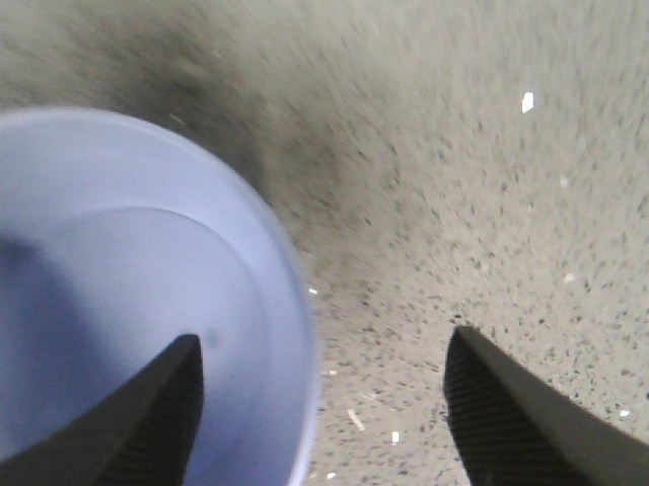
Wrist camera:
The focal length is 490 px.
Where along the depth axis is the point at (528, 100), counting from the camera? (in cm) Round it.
Roughly 21 cm.
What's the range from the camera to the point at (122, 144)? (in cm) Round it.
About 15 cm from the camera.
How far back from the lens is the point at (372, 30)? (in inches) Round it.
It's 9 in away.
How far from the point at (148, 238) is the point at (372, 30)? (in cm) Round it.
I'd say 13 cm.
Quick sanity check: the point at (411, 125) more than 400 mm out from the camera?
no
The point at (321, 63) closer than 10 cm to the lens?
no
